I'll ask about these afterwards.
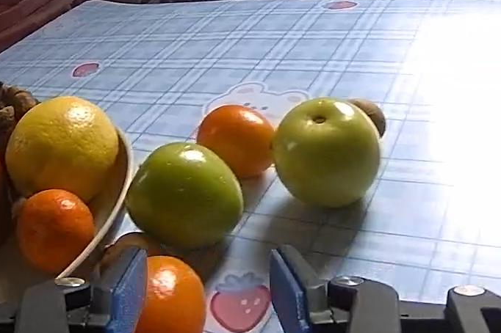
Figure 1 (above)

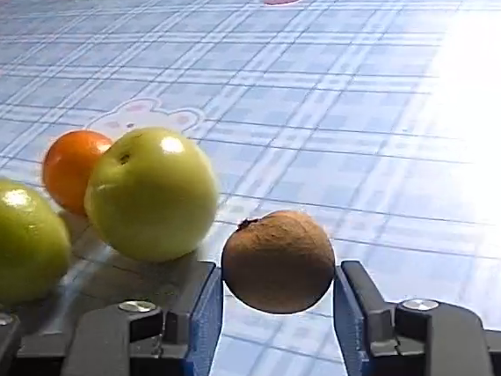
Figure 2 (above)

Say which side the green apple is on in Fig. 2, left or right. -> Left
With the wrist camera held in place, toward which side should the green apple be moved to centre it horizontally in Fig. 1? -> Left
